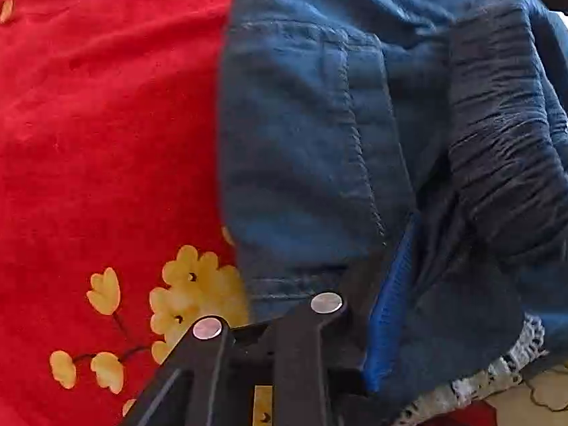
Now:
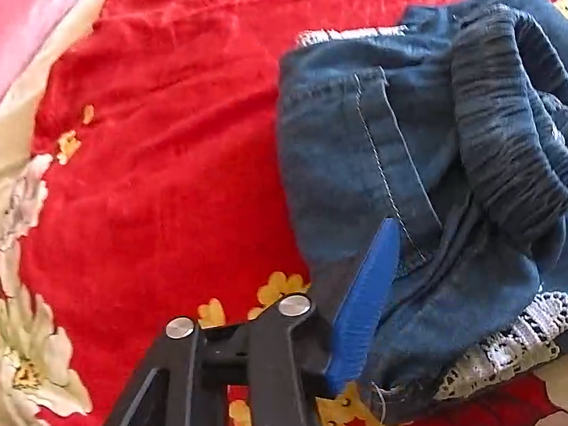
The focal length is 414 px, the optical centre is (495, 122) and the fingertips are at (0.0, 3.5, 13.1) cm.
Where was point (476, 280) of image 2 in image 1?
[452, 300]
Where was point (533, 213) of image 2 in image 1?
[538, 228]
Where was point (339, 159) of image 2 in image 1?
[307, 126]
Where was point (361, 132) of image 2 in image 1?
[341, 100]
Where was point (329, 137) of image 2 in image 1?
[298, 91]
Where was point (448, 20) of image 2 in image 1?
out of view
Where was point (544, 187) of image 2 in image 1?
[554, 194]
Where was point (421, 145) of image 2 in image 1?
[408, 130]
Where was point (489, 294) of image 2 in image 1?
[468, 321]
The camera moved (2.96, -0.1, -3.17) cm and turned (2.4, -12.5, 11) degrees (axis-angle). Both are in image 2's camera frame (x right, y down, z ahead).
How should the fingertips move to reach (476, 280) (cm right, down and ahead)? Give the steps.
In image 1: (452, 300)
Lens distortion: noticeable, but triangulation still works here
Without the rotation = (452, 300) rotated by (-2.4, 12.5, -11) degrees = (580, 319)
Disparity in x = 580 - 476 = 104 px
Pixels from centre = 580 - 495 = 85 px
Depth = (focal length · move right - pixels from centre · move ahead) / disparity = (414 · 2.96 - 85 · (-3.17)) / 104 = (1225.44 - (-269.45)) / 104 = 1494.89 / 104 = 14.4 cm
Right of the camera ≈ -0.7 cm
Down from the camera ≈ 5.8 cm
Offset = (right, down, depth) - fingertips = (-0.7, 5.8, 14.4) - (0.0, 3.5, 13.1) = (-0.7, 2.3, 1.3) cm
Between the fingers? no
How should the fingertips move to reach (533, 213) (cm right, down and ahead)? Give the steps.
In image 1: (538, 228)
Lens distortion: small
Without the rotation = (538, 228) rotated by (-2.4, 12.5, -11) degrees = (657, 233)
Disparity in x = 657 - 533 = 124 px
Pixels from centre = 657 - 495 = 162 px
Depth = (focal length · move right - pixels from centre · move ahead) / disparity = (414 · 2.96 - 162 · (-3.17)) / 124 = (1225.44 - (-513.54)) / 124 = 1738.98 / 124 = 14.0 cm
Right of the camera = (x - centre x) · depth / focal length = (533 - 495) · 14.0 / 414 = 1.3 cm
Down from the camera = (y - centre y) · depth / focal length = (213 - 122) · 14.0 / 414 = 3.1 cm
Offset = (right, down, depth) - fingertips = (1.3, 3.1, 14.0) - (0.0, 3.5, 13.1) = (1.3, -0.4, 0.9) cm
Between the fingers? maybe
